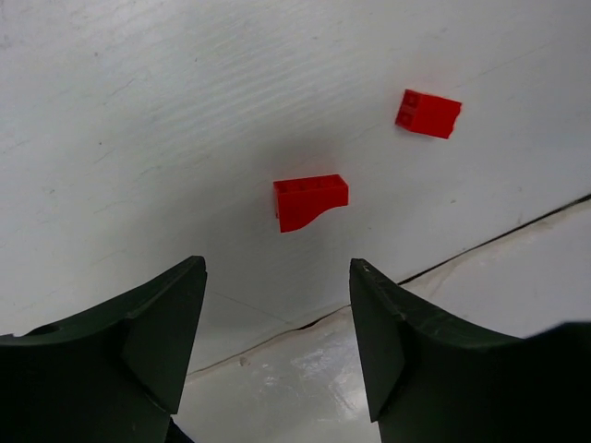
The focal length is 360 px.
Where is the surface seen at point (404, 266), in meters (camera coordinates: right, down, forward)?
(0.066, 0.023, 0.206)

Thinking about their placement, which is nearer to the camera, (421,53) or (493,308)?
(421,53)

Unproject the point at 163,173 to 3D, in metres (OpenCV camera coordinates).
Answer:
(-0.055, -0.022, 0.159)

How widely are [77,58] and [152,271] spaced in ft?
0.32

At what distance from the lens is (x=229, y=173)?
164mm

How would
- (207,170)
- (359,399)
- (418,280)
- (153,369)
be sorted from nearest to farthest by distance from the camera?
(153,369)
(207,170)
(418,280)
(359,399)

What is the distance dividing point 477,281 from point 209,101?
182mm

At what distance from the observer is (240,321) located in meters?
0.20

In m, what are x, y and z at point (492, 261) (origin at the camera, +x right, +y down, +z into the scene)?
(0.120, 0.021, 0.211)

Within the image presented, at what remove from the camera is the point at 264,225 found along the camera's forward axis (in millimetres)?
179

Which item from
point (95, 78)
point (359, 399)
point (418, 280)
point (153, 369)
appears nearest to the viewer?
point (153, 369)

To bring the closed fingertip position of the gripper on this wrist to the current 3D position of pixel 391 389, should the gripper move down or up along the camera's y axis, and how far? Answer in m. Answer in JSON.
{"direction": "down", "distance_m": 0.023}

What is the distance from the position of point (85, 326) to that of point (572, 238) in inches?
9.88

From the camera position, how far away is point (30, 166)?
14.9 cm

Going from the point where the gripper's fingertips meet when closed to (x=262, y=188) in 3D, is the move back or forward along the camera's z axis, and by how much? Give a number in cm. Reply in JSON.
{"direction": "forward", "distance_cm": 2.0}

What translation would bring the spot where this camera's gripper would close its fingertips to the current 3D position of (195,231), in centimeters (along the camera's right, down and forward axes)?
(-3.9, -1.4, 2.5)

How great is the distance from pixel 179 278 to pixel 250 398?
0.15m

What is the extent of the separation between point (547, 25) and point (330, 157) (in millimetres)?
109

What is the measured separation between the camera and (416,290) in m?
0.21

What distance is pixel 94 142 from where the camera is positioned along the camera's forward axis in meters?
0.15

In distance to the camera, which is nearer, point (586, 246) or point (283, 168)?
point (283, 168)

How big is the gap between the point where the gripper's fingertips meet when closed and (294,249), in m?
0.04

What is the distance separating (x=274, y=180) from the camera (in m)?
0.17

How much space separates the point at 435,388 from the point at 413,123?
0.12m

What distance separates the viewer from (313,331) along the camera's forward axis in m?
0.21

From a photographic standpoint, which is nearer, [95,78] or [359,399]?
[95,78]

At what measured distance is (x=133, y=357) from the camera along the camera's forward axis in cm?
8.5
